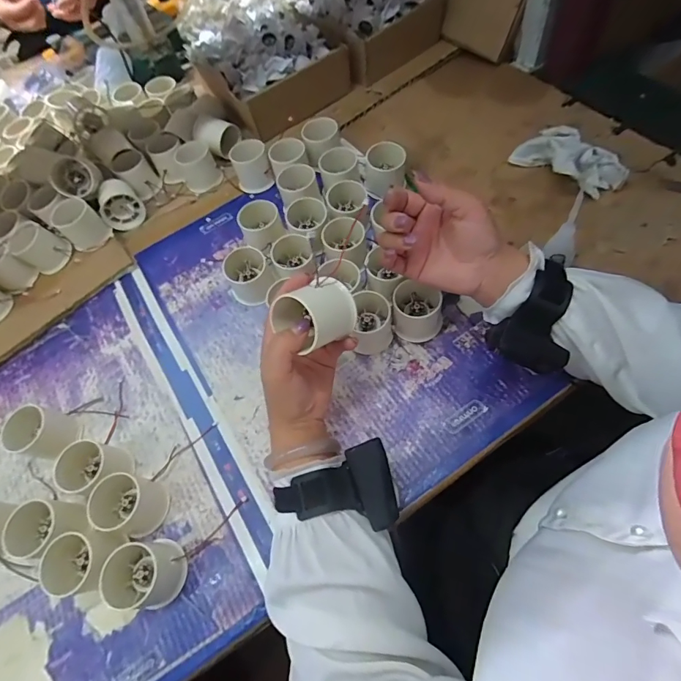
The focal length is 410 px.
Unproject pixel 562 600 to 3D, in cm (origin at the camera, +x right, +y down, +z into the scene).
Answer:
(13.8, 16.1, 25.5)

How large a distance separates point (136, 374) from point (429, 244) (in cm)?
36.7

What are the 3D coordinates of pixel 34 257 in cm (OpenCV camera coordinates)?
(-41.7, -11.3, 55.9)

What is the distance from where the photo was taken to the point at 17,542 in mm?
380

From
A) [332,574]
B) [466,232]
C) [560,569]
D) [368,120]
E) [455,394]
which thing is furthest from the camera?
[368,120]

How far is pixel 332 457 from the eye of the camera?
0.36 m

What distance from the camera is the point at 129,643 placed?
0.37m

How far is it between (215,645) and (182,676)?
35 millimetres

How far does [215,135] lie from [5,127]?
0.36 meters

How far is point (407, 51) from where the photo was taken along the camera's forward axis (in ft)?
2.28

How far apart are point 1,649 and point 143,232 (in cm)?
49.3

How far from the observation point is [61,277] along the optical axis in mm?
563

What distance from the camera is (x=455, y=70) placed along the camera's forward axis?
2.207 ft

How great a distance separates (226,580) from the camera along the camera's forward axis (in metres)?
0.38

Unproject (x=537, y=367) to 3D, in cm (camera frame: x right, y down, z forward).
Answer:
(17.8, 2.4, 37.2)

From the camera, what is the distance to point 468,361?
1.454 feet

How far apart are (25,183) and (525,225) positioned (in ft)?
2.27

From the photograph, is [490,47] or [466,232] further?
[490,47]

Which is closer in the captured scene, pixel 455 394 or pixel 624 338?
pixel 624 338

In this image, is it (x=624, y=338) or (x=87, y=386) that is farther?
(x=87, y=386)

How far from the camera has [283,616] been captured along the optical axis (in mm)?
314

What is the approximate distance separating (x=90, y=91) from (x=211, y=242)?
413 millimetres

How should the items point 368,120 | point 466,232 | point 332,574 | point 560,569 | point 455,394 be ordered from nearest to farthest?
1. point 560,569
2. point 332,574
3. point 466,232
4. point 455,394
5. point 368,120
